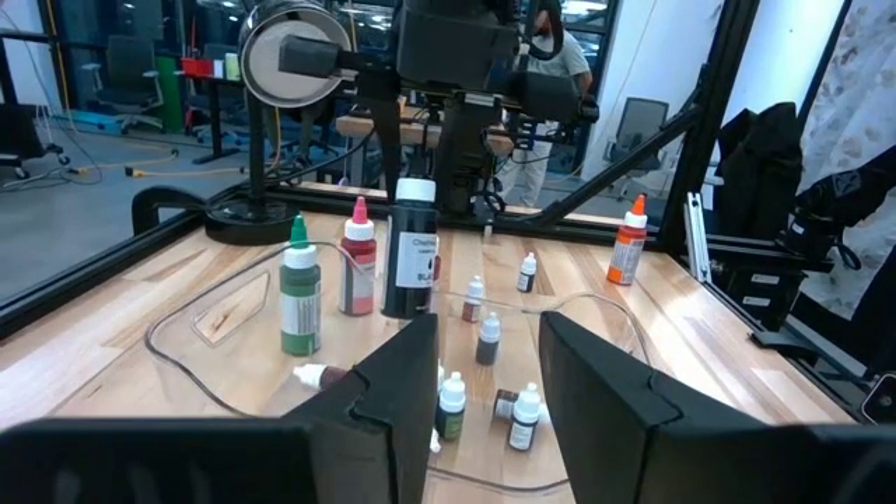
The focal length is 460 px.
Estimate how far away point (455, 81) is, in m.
0.24
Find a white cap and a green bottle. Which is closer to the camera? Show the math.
White cap: pixel (415, 189), depth: about 29.7 cm
Green bottle: pixel (300, 270), depth: about 36.6 cm
Comparison: 29.7 < 36.6
Closer to the camera: white cap
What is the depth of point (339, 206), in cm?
77.0
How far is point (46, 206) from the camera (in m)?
2.77
